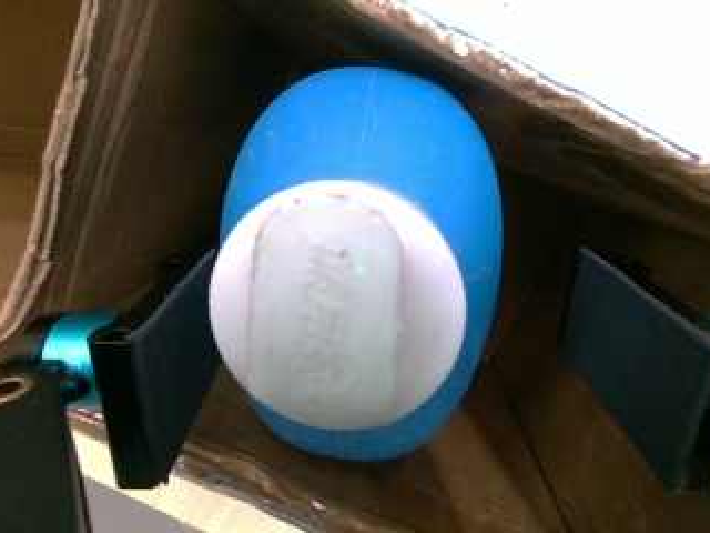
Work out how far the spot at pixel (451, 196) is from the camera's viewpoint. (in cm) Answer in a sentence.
The spot at pixel (451, 196) appears at a camera distance of 8.2 cm.
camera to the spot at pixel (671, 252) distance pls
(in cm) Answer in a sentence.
In this image, the depth of the spot at pixel (671, 252) is roughly 14.7 cm.
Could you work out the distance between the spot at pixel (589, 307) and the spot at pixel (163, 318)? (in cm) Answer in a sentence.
Measured point to point, the spot at pixel (589, 307) and the spot at pixel (163, 318) are 8.1 cm apart.
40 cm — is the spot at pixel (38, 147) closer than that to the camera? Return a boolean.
true
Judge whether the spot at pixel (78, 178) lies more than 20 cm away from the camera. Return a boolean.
false
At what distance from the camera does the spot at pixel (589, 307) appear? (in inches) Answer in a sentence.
The spot at pixel (589, 307) lies at roughly 3.9 in from the camera.
